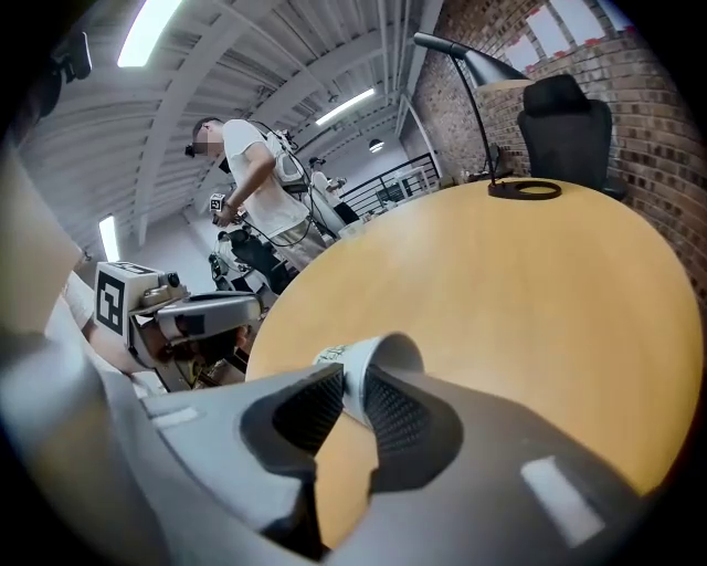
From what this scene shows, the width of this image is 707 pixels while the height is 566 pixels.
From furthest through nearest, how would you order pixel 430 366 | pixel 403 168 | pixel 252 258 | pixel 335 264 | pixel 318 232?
pixel 403 168 > pixel 252 258 > pixel 318 232 > pixel 335 264 > pixel 430 366

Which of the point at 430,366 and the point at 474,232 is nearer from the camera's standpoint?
the point at 430,366

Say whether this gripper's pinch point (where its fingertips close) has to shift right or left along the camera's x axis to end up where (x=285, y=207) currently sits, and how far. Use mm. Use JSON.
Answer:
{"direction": "left", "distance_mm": 417}

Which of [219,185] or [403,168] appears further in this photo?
[403,168]

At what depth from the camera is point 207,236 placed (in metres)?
3.110

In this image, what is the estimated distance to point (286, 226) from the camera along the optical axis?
94.7 centimetres

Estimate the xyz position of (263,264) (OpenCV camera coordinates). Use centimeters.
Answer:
(-90.0, -16.1, 149.6)

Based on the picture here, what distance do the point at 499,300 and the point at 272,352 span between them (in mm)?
389

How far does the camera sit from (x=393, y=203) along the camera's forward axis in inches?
146.07

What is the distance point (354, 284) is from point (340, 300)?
0.048 m

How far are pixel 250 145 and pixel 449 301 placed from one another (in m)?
1.138

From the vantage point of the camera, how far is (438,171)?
3.526m

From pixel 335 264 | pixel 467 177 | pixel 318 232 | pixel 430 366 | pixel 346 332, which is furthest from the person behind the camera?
pixel 467 177

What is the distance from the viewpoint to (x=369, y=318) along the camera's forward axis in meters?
0.251

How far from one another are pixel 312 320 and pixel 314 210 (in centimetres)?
88.9

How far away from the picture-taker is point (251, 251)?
1.510m

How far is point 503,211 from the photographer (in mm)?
289

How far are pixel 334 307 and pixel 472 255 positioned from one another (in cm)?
26.7

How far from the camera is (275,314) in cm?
45.6

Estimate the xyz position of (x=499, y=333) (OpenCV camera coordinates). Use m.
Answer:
(0.143, 0.052, 0.132)

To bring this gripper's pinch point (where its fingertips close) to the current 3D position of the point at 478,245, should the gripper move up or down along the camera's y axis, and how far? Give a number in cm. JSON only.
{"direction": "up", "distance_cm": 11.5}

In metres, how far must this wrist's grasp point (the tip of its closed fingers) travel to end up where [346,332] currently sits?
0.149

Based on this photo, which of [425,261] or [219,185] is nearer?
[425,261]

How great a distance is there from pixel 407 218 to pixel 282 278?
1314 millimetres

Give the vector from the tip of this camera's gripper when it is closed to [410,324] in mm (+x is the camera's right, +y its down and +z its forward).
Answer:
(76, 2, 97)

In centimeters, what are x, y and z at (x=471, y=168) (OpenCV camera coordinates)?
(194.5, -190.9, 217.3)

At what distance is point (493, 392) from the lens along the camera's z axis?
9.8cm
